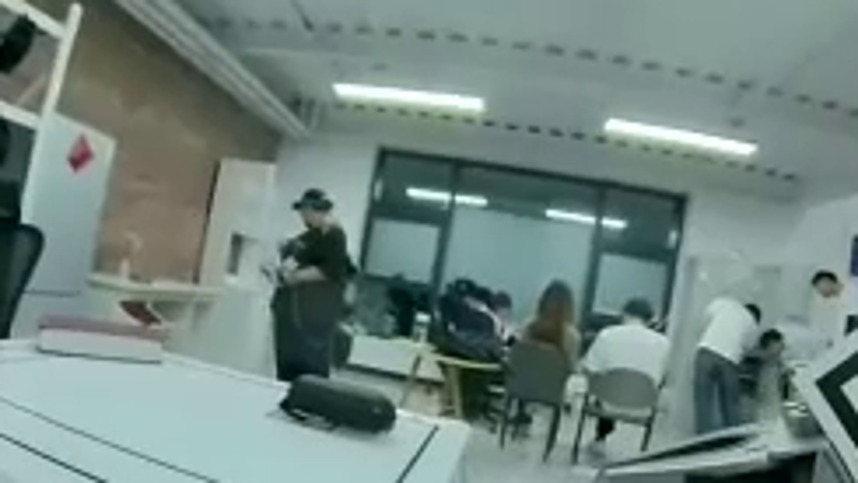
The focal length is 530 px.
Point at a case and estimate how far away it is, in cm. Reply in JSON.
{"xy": [341, 404], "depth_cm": 72.9}
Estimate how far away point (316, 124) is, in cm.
509.4
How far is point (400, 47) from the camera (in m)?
3.825
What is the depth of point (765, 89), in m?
3.451
